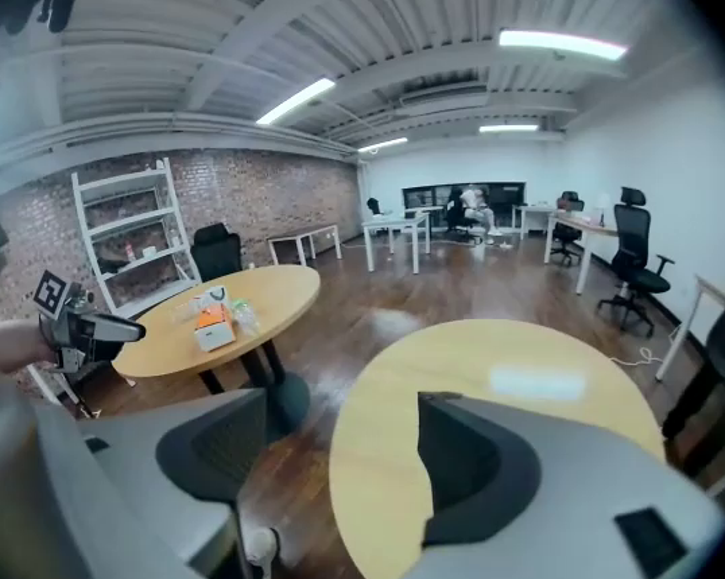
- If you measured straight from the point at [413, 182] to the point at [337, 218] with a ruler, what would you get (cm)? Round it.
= 232
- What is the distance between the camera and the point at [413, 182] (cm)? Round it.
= 522
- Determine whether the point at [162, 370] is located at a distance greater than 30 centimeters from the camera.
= Yep
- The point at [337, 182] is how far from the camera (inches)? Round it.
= 206
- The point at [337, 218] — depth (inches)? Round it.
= 211
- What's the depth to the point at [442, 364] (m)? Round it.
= 0.38
